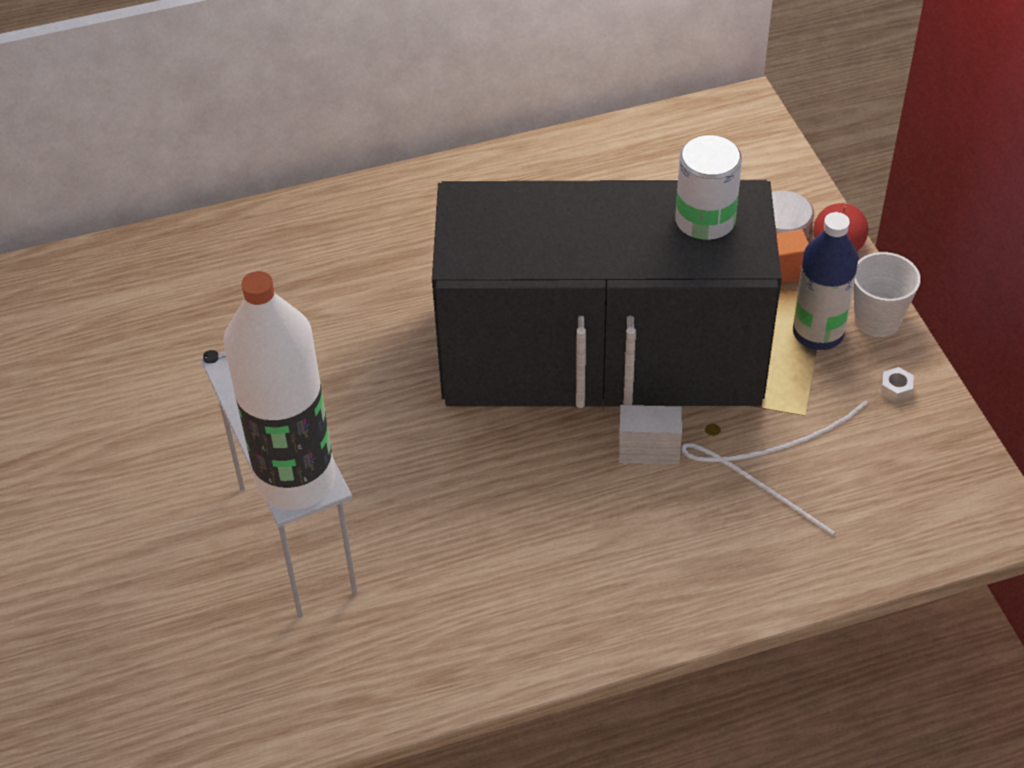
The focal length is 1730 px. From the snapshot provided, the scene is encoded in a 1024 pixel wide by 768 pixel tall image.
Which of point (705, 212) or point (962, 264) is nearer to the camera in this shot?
point (705, 212)

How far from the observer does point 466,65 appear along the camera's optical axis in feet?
8.17

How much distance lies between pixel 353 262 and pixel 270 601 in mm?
564

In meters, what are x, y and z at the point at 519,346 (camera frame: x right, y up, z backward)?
(0.009, 0.047, -2.147)

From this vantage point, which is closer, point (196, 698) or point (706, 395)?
point (196, 698)

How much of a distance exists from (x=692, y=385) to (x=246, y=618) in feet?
2.07

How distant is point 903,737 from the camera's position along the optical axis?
2.79m

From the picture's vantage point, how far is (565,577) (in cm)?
207.0

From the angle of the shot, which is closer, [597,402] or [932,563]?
[932,563]

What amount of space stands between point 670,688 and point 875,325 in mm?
843

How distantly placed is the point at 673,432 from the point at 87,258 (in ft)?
2.91

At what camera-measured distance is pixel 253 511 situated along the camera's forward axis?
2144 mm

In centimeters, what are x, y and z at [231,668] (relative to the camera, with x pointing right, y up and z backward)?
(-32.5, -33.0, -200.0)

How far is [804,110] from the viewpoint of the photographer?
3.77 meters

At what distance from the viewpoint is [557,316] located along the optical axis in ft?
6.90

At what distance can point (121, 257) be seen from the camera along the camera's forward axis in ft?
7.99

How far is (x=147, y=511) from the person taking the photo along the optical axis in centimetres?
214.8

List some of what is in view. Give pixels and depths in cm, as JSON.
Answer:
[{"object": "block", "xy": [650, 434], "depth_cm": 213.2}]
